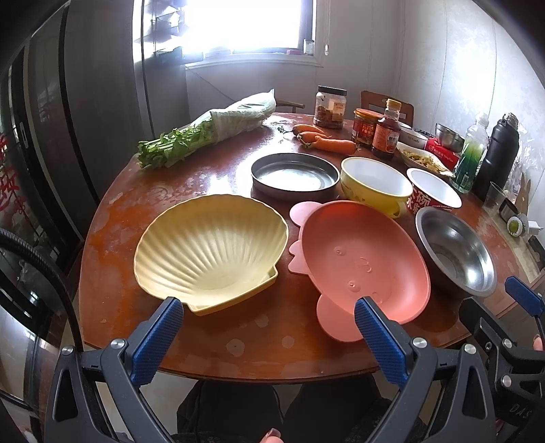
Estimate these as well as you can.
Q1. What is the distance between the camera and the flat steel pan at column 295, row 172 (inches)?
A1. 13.4 inches

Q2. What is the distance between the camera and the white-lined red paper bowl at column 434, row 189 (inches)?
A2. 11.2 inches

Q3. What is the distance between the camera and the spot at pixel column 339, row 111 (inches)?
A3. 21.4 inches

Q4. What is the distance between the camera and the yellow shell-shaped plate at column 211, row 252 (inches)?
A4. 8.2 inches

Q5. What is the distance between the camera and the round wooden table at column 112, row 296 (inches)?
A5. 6.5 inches

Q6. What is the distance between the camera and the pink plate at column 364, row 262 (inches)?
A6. 8.1 inches

